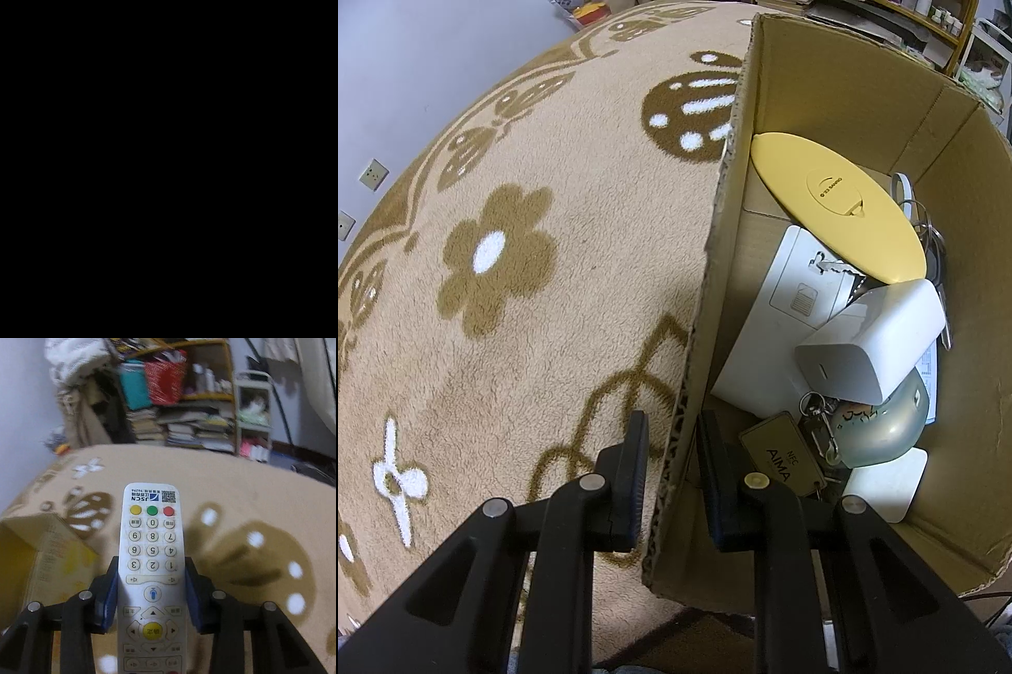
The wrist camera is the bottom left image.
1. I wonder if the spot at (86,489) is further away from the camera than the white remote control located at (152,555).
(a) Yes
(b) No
(a) Yes
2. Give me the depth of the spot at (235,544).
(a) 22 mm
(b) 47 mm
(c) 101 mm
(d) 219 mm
(d) 219 mm
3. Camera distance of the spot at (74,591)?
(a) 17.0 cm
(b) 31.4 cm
(a) 17.0 cm
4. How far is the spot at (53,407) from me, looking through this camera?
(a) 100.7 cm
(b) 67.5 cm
(a) 100.7 cm
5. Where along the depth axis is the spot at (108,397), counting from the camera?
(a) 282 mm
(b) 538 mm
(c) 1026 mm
(c) 1026 mm
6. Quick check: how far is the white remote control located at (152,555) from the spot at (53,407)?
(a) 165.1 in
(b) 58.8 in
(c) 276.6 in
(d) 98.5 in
(b) 58.8 in
